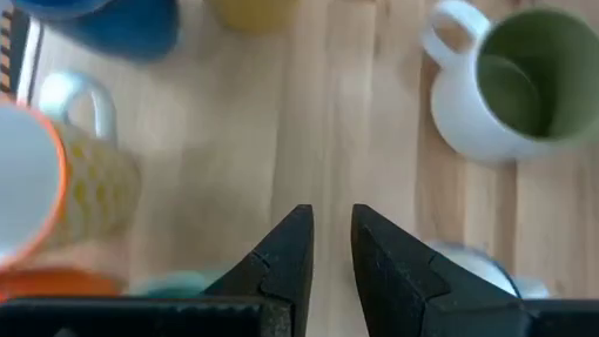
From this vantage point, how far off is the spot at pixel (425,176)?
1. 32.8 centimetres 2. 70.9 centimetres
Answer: 1
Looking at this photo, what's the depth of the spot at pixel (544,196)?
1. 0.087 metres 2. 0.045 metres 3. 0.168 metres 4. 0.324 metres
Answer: 4
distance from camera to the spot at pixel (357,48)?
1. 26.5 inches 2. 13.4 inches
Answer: 2
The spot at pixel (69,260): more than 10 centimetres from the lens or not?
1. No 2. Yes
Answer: 2
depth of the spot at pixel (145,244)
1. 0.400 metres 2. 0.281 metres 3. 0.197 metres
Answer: 2
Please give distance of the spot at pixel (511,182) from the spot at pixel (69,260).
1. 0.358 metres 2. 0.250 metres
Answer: 1
